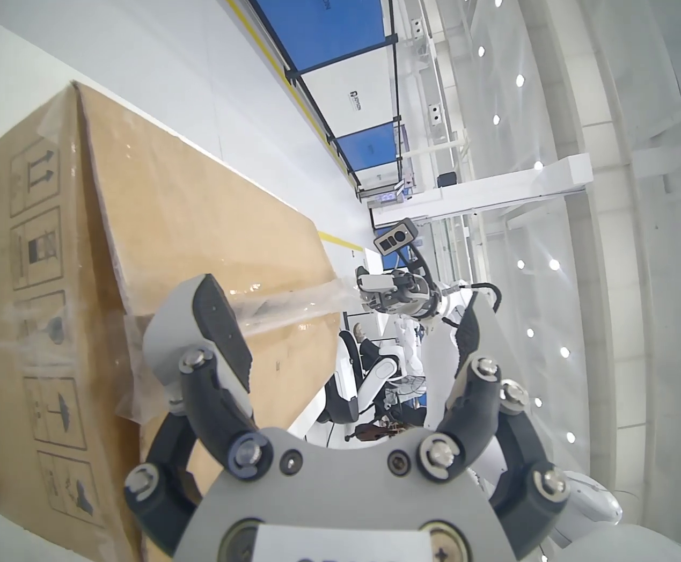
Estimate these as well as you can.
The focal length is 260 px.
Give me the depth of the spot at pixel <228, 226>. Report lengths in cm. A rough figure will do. about 20 cm
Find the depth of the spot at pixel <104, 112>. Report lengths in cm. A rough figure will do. about 12 cm
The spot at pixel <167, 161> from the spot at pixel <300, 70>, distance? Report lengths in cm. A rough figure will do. about 329 cm
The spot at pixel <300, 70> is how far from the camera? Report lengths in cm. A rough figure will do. about 263 cm
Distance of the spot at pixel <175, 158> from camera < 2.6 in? no
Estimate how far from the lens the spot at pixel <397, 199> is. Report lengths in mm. about 6212 mm
